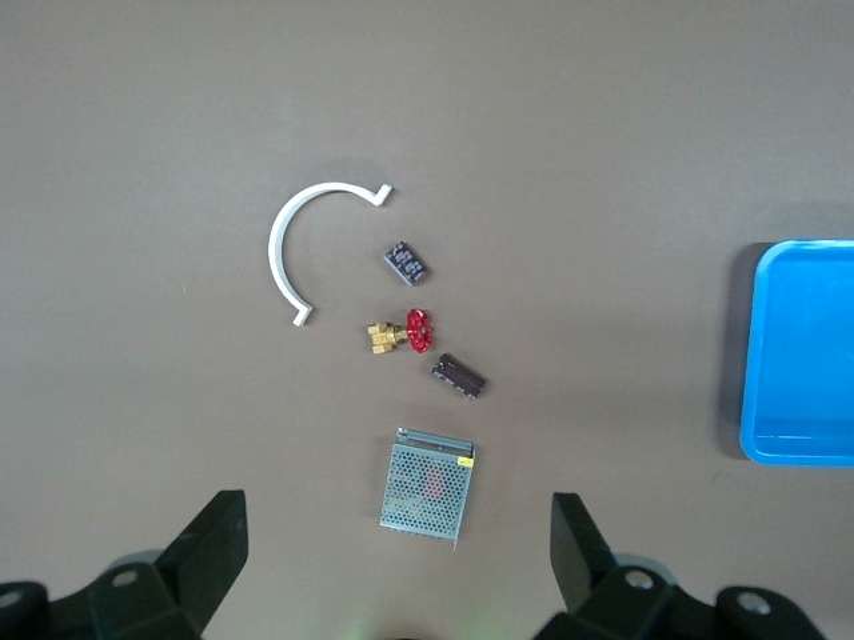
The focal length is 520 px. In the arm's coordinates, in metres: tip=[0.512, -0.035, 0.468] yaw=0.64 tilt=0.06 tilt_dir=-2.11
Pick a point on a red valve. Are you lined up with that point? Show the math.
Red valve: pixel (419, 330)
Spot straight below the gripper: (444, 333)
Error right in the image ≈ -0.028 m
Error up in the image ≈ 0.010 m
Image right, in the arm's axes = (cos(yaw), sin(yaw)) = (cos(0.64), sin(0.64)) = (0.802, 0.597)
Image up, in the arm's axes = (-sin(yaw), cos(yaw)) = (-0.597, 0.802)
Move = error right · image right + error up · image up = -0.028 · (0.802, 0.597) + 0.010 · (-0.597, 0.802) = (-0.028, -0.009) m
Goal = tip + move = (0.512, -0.035) + (-0.028, -0.009) = (0.484, -0.044) m
Distance to move = √((-0.028)² + (-0.009)²) = 0.029 m
Lined up (within 0.02 m)? 0.029 ≥ 0.02, so no
